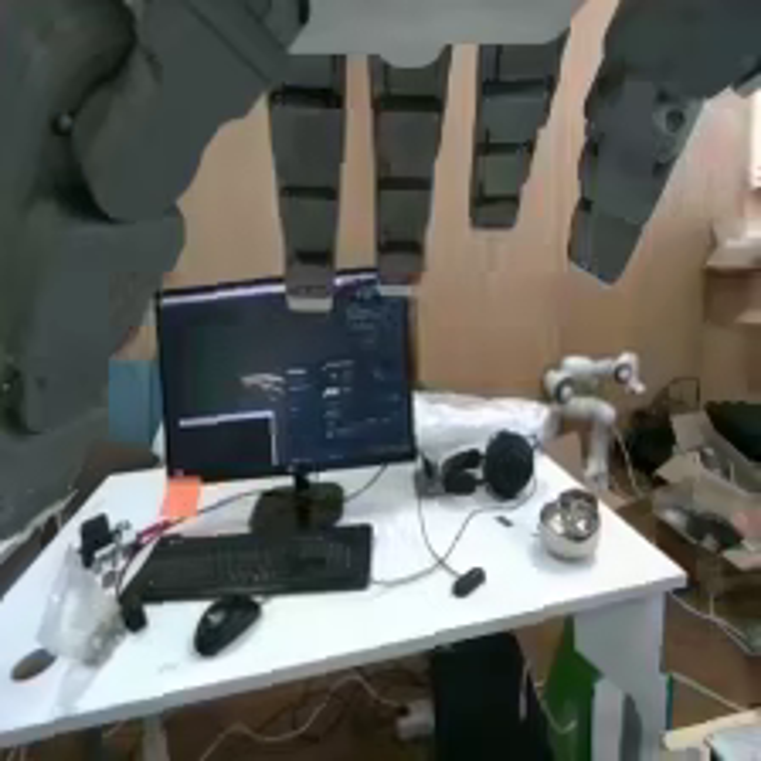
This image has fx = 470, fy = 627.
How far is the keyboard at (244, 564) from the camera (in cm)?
88.4
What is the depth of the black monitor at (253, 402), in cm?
100.2
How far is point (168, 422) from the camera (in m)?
0.99
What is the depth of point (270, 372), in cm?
100.0
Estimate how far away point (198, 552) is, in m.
0.91
